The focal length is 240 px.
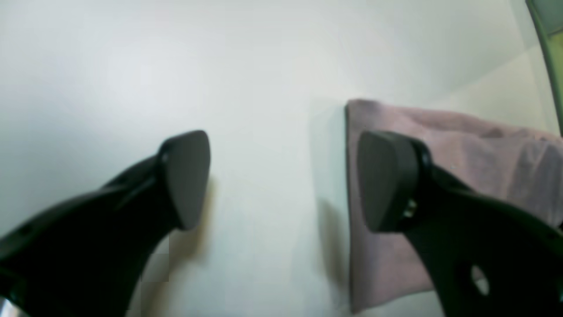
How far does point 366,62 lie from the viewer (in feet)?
0.667

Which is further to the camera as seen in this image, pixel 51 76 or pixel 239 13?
pixel 239 13

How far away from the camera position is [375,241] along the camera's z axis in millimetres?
165

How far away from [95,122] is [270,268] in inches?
4.81

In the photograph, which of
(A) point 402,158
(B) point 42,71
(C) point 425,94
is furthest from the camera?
(C) point 425,94

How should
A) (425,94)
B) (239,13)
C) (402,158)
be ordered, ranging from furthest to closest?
(425,94)
(239,13)
(402,158)

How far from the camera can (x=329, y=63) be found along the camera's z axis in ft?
0.609

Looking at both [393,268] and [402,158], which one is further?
[393,268]

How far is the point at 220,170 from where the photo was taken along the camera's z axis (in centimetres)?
13.9

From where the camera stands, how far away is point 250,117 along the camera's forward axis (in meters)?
0.152

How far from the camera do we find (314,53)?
181 millimetres

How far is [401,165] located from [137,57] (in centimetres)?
14.3

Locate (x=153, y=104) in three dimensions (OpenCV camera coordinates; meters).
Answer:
(-0.073, -0.031, 0.131)

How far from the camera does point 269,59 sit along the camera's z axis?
16.4 cm

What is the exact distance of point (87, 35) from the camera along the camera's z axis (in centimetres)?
12.2

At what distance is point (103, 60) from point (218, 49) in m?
0.062

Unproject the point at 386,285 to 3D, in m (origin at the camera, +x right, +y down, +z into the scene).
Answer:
(0.069, 0.086, 0.164)

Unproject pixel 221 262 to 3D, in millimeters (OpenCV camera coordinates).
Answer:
(-36, 56, 132)

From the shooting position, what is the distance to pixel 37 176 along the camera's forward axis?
4.12 inches

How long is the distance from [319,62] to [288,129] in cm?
6.2

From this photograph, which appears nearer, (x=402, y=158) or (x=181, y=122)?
(x=402, y=158)

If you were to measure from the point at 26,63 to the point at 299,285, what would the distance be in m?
0.182

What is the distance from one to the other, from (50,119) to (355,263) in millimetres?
187
